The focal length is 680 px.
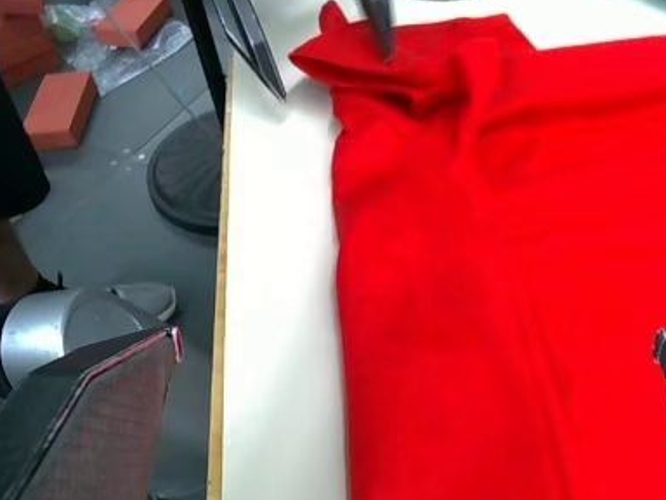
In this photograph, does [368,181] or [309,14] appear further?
[309,14]

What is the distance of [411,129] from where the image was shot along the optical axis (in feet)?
1.034

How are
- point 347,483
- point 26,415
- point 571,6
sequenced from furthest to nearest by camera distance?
point 571,6, point 347,483, point 26,415

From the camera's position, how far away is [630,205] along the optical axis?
273mm

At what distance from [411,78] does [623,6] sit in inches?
6.23

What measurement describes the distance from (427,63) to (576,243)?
0.405 ft

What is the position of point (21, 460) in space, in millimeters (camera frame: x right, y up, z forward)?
(-29, -20, 64)

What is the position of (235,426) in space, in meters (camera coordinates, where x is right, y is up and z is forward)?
(-0.033, -0.060, 0.232)

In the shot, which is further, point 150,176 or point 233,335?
point 150,176

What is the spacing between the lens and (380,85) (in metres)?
0.327

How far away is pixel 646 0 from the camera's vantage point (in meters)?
0.388

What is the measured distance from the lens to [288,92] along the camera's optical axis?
0.349 m

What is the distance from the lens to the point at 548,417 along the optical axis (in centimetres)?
21.7

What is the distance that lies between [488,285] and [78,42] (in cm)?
157.2

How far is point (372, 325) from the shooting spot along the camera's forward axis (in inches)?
9.80

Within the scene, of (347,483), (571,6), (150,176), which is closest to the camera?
(347,483)

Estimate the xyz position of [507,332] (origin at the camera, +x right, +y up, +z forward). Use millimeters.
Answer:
(63, -30, 240)

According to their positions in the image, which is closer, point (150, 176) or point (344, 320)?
point (344, 320)

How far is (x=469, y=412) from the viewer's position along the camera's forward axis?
222mm

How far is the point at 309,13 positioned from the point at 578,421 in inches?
11.44

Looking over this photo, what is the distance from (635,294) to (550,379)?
51mm

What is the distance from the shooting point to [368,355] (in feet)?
0.792

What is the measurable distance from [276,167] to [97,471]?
0.805ft
